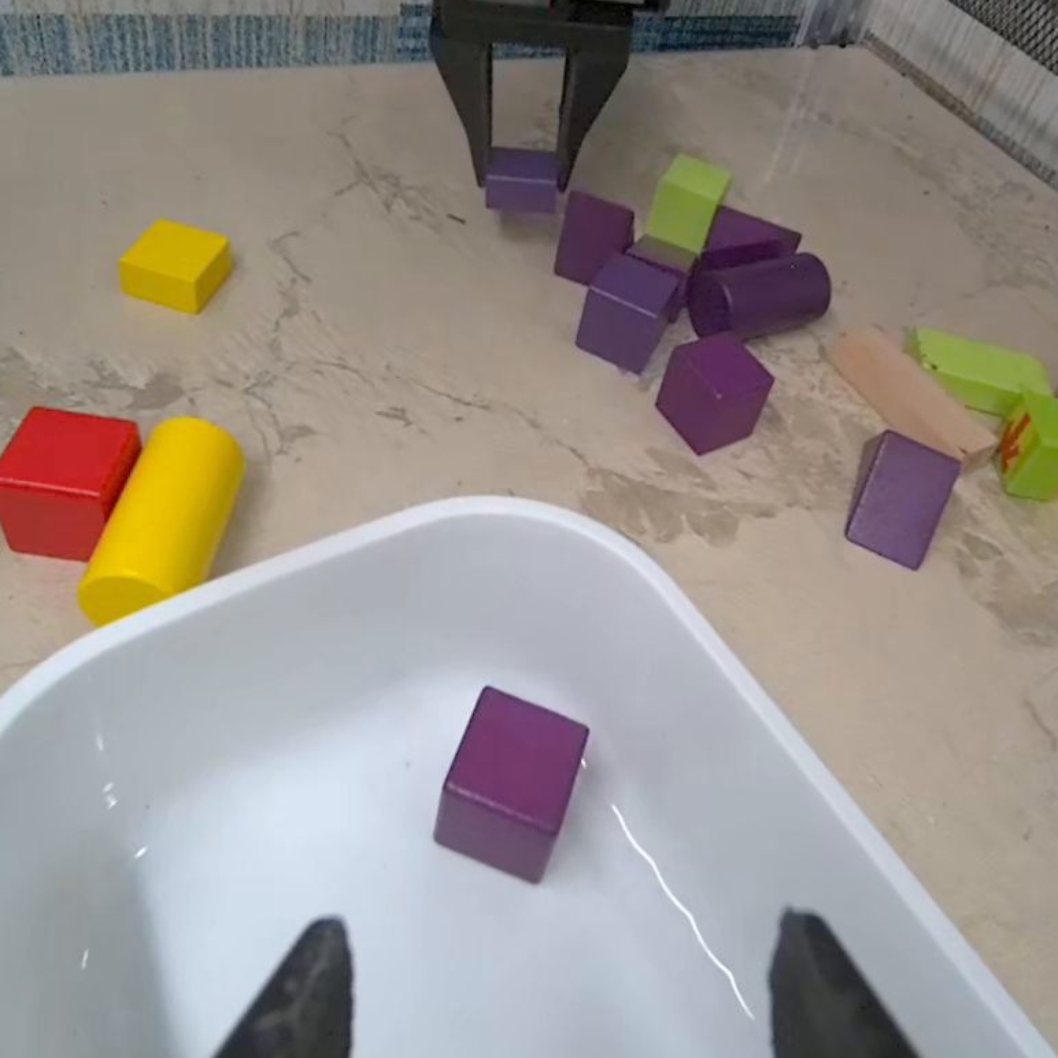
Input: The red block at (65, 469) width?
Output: approx. 34 millimeters
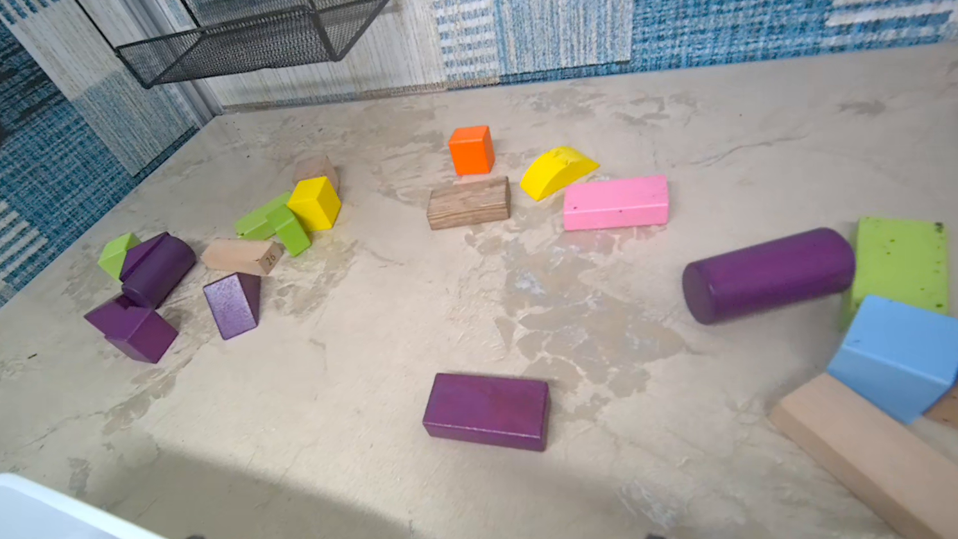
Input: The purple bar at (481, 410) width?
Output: approx. 31 millimeters
